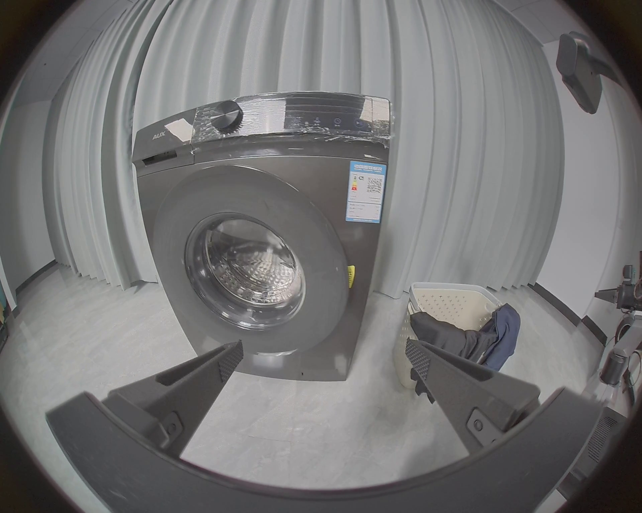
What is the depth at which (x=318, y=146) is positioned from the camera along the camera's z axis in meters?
0.27

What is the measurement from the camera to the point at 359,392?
53.4cm

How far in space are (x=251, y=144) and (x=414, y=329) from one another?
590 mm

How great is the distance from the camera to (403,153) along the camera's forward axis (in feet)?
2.53

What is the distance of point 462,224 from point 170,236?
1.33m

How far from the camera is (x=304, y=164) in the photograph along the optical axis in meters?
0.28

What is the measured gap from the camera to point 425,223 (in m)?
0.91

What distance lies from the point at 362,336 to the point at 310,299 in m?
0.57

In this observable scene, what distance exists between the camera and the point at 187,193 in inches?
11.21

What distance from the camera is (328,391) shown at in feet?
1.77

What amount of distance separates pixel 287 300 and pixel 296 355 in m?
0.21

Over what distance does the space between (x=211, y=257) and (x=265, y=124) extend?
365mm

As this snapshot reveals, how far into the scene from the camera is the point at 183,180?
0.27 m

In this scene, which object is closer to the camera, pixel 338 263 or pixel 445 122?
pixel 338 263

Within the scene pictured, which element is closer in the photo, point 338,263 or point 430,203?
point 338,263

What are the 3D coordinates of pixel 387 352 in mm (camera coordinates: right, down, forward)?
(304, 436, 700)

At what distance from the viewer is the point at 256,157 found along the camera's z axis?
0.903 feet

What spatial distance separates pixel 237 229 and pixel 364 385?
684 millimetres

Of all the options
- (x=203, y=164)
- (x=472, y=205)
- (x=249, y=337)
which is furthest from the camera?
(x=472, y=205)

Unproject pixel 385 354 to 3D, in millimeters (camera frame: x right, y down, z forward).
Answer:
(292, 440, 691)

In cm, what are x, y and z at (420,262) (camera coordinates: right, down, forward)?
(61.6, 3.7, 98.9)

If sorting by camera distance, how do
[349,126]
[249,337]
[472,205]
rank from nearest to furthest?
[349,126] < [249,337] < [472,205]

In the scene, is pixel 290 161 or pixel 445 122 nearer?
pixel 290 161
